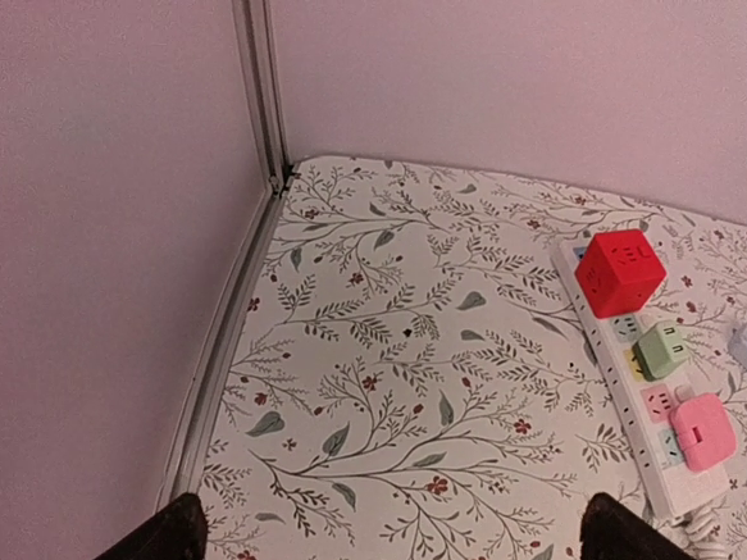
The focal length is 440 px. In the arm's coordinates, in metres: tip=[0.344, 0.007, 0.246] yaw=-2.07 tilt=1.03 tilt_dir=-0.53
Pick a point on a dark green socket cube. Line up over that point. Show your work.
Dark green socket cube: at (660, 351)
Spot straight below the gripper: (376, 552)
Gap right in the image ≈ 0.240 m
Gap up in the image ≈ 0.141 m
Image right, in the arm's axes = (cos(yaw), sin(yaw)) = (cos(-2.07), sin(-2.07)) = (-0.479, -0.878)
Image up, in the arm's axes = (-sin(yaw), cos(yaw)) = (0.878, -0.479)
Move = gap right × image right + gap up × image up = 0.240 × (-0.479, -0.878) + 0.141 × (0.878, -0.479) = (0.009, -0.278) m
Goal = tip + move = (0.344, 0.007) + (0.009, -0.278) = (0.353, -0.271) m
Length of the move = √(0.009² + (-0.278)²) = 0.278 m
Lined up before the move (within 0.02 m)? 0.278 ≥ 0.02, so no
